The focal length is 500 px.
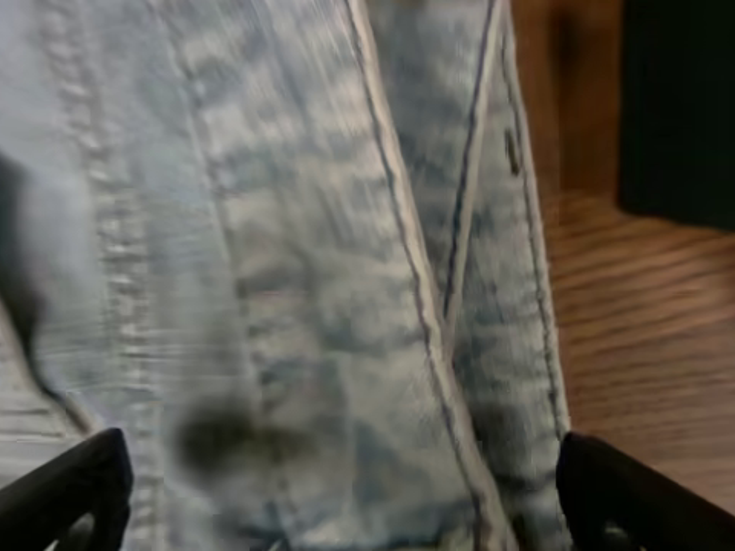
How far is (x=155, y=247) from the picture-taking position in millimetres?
112

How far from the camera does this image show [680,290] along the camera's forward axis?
0.114 meters

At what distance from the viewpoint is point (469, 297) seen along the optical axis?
0.379 feet

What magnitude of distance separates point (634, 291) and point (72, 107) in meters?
0.135

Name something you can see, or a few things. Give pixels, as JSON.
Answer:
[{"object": "waistband seams", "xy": [328, 306]}]

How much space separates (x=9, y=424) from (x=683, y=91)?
6.91 inches

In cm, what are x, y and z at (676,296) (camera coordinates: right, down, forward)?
(7.0, 0.5, 11.4)

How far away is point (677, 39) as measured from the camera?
93 millimetres

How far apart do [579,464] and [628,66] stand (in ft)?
0.259

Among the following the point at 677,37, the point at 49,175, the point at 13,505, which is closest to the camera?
the point at 13,505

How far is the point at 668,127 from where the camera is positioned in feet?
0.317

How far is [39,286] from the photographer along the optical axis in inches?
4.65

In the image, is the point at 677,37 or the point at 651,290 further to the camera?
the point at 651,290

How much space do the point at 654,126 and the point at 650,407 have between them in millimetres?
63

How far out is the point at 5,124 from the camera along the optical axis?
114mm

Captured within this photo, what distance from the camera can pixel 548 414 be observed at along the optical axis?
116 mm

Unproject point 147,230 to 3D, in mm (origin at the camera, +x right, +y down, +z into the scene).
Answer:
(-50, -10, 112)

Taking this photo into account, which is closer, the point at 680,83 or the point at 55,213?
the point at 680,83
